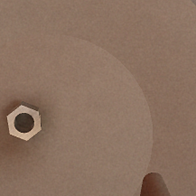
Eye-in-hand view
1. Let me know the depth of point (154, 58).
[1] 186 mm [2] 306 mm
1
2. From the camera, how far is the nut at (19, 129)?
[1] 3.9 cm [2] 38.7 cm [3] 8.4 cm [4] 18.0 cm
4
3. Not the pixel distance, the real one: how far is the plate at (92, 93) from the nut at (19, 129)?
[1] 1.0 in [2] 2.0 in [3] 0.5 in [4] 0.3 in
2
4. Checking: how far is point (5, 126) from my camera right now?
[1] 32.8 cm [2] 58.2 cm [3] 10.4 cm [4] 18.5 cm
4
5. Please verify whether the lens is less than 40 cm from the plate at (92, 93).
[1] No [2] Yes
2
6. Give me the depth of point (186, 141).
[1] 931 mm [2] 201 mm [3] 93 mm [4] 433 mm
2
